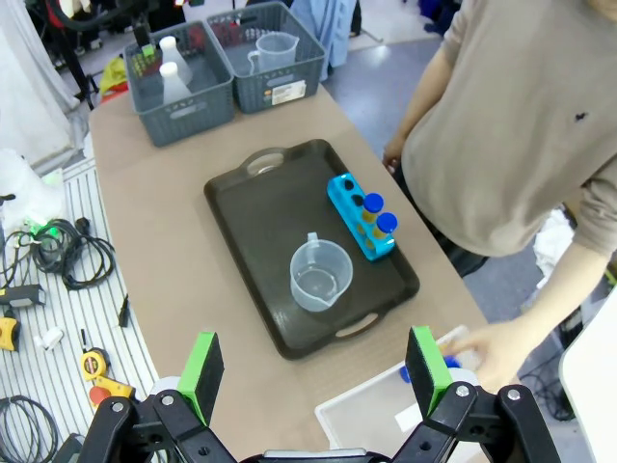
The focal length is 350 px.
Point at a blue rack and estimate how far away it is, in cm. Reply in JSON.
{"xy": [345, 193], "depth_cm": 64.9}
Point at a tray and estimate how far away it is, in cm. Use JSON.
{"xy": [266, 203], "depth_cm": 69.5}
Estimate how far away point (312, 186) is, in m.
0.72
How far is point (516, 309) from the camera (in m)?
1.55
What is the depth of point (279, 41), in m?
0.78
